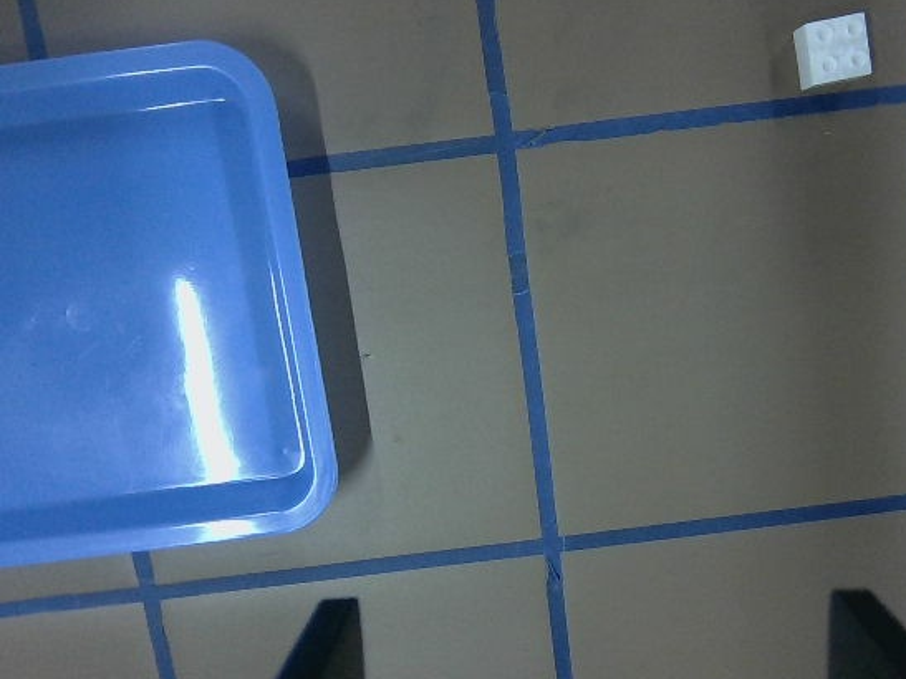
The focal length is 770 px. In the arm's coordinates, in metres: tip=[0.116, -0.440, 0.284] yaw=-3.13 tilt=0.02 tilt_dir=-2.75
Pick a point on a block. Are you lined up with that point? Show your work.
Block: pixel (833, 53)
Spot straight below the gripper: (546, 382)
Offset right in the image: about 0.153 m
Offset up in the image: about 0.176 m
Image right, in the arm's axes = (cos(yaw), sin(yaw)) = (cos(-3.13), sin(-3.13)) = (-1.000, -0.012)
Image up, in the arm's axes = (-sin(yaw), cos(yaw)) = (0.012, -1.000)
Move = offset right * image right + offset up * image up = 0.153 * (-1.000, -0.012) + 0.176 * (0.012, -1.000) = (-0.151, -0.178) m
Target = tip + move = (0.116, -0.440) + (-0.151, -0.178) = (-0.035, -0.618) m
Distance to move = sqrt((-0.151)^2 + (-0.178)^2) = 0.233 m
Lined up (within 0.02 m)? 0.233 >= 0.02, so no
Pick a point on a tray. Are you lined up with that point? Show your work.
Tray: pixel (163, 408)
Spot straight below the gripper: (546, 382)
Offset right in the image: about -0.223 m
Offset up in the image: about -0.009 m
Image right, in the arm's axes = (cos(yaw), sin(yaw)) = (cos(-3.13), sin(-3.13)) = (-1.000, -0.012)
Image up, in the arm's axes = (-sin(yaw), cos(yaw)) = (0.012, -1.000)
Move = offset right * image right + offset up * image up = -0.223 * (-1.000, -0.012) + (-0.009) * (0.012, -1.000) = (0.223, 0.012) m
Target = tip + move = (0.116, -0.440) + (0.223, 0.012) = (0.339, -0.428) m
Distance to move = sqrt(0.223^2 + 0.012^2) = 0.223 m
Lined up (within 0.02 m)? 0.223 >= 0.02, so no
